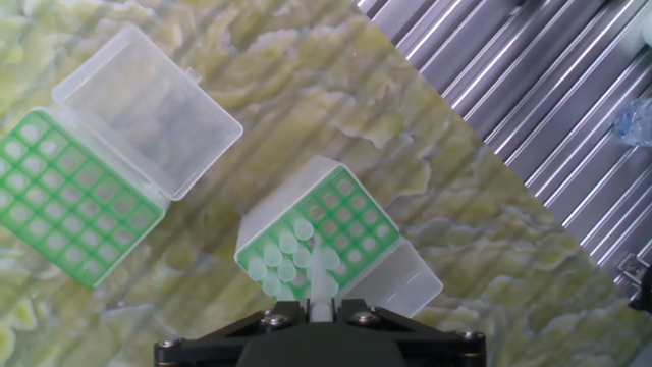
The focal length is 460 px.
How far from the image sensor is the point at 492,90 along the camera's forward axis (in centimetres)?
55.1

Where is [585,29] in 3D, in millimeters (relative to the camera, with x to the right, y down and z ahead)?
(310, -182, 559)

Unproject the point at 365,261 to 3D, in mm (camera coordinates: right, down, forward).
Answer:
(32, 73, 408)

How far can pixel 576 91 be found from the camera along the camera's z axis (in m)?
0.571

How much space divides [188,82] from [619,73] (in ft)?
1.705

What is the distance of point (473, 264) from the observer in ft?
1.904

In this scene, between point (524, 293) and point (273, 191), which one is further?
point (524, 293)

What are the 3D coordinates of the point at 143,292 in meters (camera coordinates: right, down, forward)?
(-0.206, 0.125, 0.511)

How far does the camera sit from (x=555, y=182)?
1.925 ft

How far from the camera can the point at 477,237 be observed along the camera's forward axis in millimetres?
575

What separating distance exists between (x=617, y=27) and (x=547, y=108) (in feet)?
0.433

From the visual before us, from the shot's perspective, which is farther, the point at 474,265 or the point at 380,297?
the point at 474,265

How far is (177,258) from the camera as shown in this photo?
20.18 inches

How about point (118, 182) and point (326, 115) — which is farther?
point (326, 115)

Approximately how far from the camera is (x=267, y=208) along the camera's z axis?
0.465m

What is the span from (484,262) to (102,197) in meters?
0.444

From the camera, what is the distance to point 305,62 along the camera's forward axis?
503mm

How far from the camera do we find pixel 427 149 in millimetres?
545

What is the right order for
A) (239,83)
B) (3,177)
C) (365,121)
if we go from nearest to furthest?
1. (3,177)
2. (239,83)
3. (365,121)

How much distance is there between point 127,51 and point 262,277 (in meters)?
0.272

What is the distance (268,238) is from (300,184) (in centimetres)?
7.5

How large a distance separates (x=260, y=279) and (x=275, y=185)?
15.8cm

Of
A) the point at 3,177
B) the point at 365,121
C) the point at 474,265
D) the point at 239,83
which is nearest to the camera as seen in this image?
the point at 3,177
